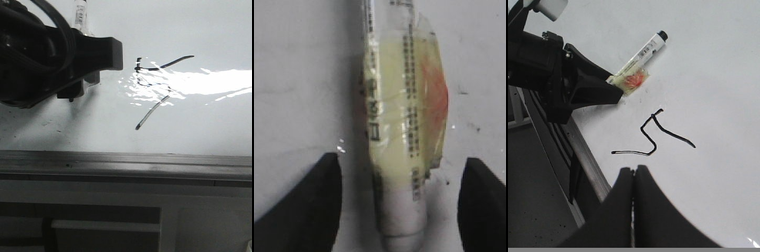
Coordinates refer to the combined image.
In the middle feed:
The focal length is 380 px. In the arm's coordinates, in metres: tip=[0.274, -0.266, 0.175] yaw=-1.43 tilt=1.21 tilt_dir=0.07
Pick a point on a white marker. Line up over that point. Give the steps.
White marker: at (400, 107)
Spot straight below the gripper: (399, 185)
Gap right in the image ≈ -0.007 m
Gap up in the image ≈ 0.004 m
Image right, in the arm's axes = (cos(yaw), sin(yaw)) = (cos(-1.43), sin(-1.43)) = (0.140, -0.990)
Image up, in the arm's axes = (-sin(yaw), cos(yaw)) = (0.990, 0.140)
Move = gap right × image right + gap up × image up = -0.007 × (0.140, -0.990) + 0.004 × (0.990, 0.140) = (0.003, 0.007) m
New position = tip + move = (0.274, -0.266) + (0.003, 0.007) = (0.277, -0.259) m
Length of the move = √(0.003² + 0.007²) = 0.008 m
Lined up to begin with (within 0.02 m)? 0.008 < 0.02, so yes
